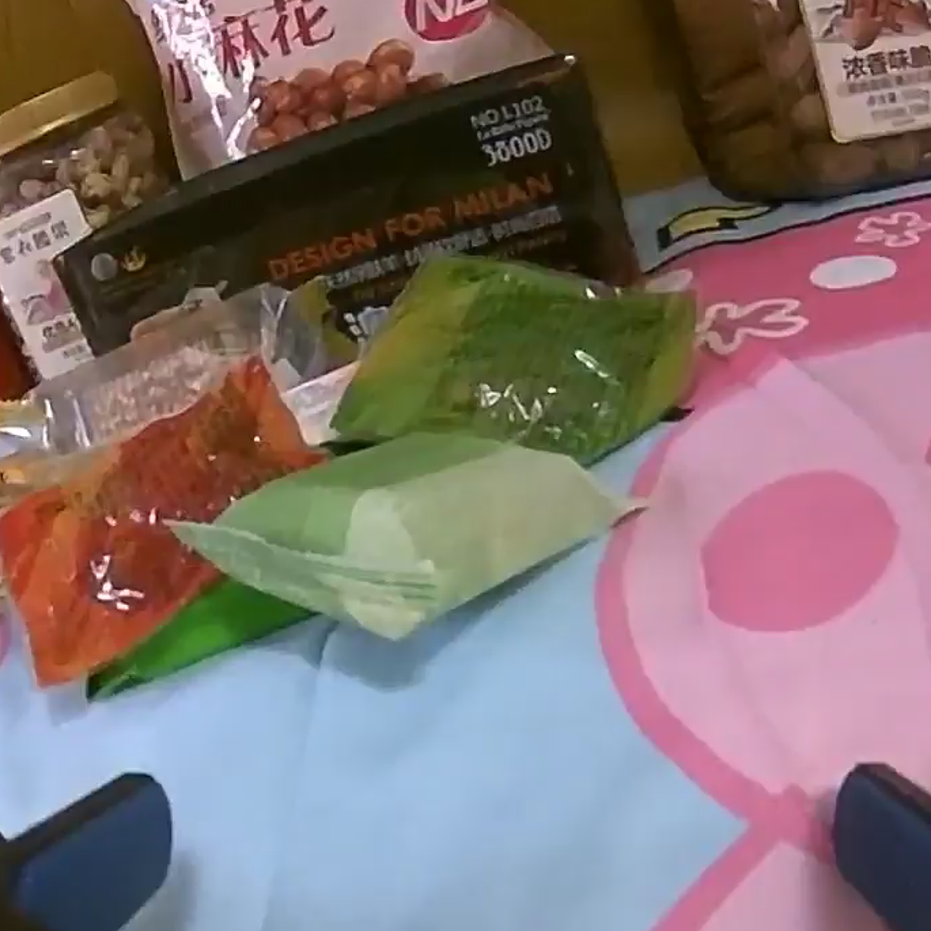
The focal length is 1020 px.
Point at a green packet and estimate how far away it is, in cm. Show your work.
Position in the image: (514, 352)
Edge pixels: (370, 346), (690, 375)
Size in the image = √((690 − 370)² + (375 − 346)²) = 321 px
Real size ≈ 8.9 cm
Distance from the camera = focal length × real size ÷ size in the image = 1020 × 8.9 ÷ 321 = 28.3 cm
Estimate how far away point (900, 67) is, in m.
0.330
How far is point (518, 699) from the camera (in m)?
0.189
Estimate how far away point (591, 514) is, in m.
0.220
